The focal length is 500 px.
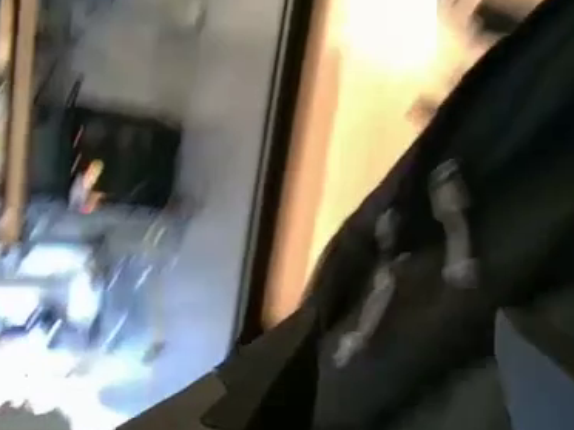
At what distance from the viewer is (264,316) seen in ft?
1.60

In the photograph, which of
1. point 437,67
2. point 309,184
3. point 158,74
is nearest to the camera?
point 437,67

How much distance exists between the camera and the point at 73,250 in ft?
10.13

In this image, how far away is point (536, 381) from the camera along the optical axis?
78mm

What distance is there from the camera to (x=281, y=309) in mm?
463

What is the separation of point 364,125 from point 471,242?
0.17m

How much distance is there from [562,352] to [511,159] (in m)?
0.15

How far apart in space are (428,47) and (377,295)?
0.17 meters

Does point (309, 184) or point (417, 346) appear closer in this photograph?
point (417, 346)

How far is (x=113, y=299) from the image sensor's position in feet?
10.43

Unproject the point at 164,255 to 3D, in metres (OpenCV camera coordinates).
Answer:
(-0.650, 0.221, 2.829)

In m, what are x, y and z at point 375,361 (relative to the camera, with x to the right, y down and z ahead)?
(0.047, 0.077, 0.256)

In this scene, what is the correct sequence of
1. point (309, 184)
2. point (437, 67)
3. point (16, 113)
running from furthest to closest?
point (16, 113) → point (309, 184) → point (437, 67)

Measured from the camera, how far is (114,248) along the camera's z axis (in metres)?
3.16

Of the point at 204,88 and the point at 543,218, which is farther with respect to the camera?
the point at 204,88

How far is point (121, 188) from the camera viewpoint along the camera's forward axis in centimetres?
266.4

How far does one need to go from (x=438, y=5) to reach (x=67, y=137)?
8.167 ft

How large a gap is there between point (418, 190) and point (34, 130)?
101.16 inches

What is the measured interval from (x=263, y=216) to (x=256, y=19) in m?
1.95

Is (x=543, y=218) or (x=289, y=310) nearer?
(x=543, y=218)

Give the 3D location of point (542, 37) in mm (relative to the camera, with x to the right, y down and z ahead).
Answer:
(107, -75, 200)

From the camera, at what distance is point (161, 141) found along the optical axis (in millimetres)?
2710

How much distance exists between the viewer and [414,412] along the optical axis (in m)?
0.24
